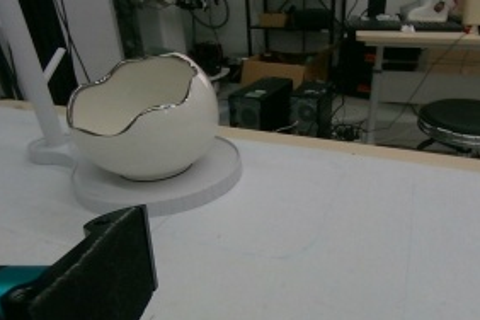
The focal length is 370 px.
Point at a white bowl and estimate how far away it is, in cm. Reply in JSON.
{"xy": [142, 114], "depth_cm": 29.0}
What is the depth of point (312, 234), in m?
0.302
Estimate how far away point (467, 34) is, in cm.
126.7
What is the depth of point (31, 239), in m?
0.295
